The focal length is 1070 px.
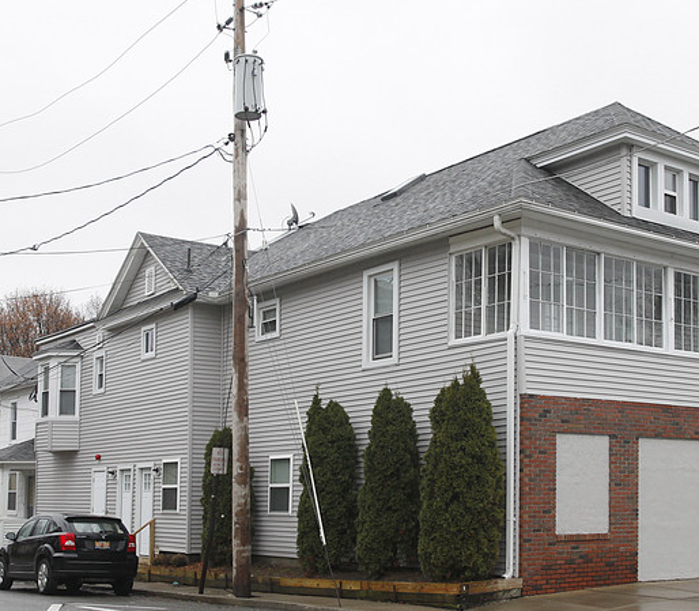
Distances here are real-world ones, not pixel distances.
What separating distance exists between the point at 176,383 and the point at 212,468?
8.05 meters

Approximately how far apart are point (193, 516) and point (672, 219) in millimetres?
13431

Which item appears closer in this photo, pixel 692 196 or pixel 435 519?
pixel 435 519

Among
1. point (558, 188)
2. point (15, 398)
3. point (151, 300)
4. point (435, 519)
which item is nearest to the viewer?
point (435, 519)

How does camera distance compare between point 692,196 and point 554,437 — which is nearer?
point 554,437

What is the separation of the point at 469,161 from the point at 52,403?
15901 mm

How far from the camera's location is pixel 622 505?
18.8m

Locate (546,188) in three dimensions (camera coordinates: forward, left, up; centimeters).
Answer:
(1990, -368, 219)

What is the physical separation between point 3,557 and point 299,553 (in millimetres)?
7288

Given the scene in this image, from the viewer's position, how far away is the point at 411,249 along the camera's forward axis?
20380 millimetres

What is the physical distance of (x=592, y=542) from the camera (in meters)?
18.2

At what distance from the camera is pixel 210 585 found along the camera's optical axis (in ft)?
75.7

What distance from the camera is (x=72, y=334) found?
1350 inches

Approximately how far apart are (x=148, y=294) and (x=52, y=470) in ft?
25.5

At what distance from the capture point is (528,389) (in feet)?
57.6

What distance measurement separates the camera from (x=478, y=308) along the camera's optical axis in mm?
18801

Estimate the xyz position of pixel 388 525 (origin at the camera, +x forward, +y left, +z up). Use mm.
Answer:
(18586, -676, -3871)

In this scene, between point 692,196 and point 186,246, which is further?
point 186,246

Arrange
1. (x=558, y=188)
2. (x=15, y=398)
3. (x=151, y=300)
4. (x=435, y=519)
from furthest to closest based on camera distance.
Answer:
1. (x=15, y=398)
2. (x=151, y=300)
3. (x=558, y=188)
4. (x=435, y=519)

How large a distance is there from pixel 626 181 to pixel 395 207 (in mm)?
5909

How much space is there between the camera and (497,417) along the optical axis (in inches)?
698

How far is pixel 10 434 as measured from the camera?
156ft

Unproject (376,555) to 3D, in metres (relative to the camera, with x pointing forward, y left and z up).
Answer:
(18.59, -0.46, -4.40)
